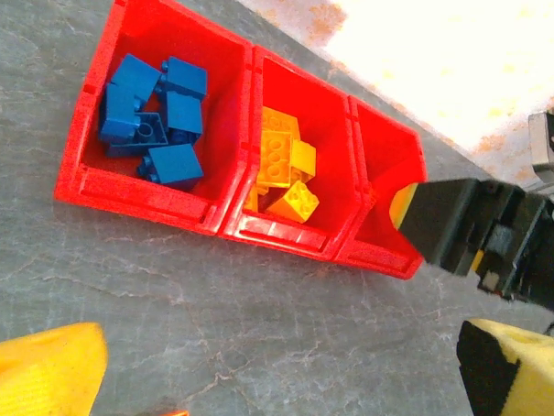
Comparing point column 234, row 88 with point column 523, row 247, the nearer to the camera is point column 523, row 247.
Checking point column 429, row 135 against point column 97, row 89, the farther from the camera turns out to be point column 429, row 135.
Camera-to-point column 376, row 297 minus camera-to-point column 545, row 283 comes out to 20.8 centimeters.
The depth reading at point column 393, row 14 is 51.6 centimeters.
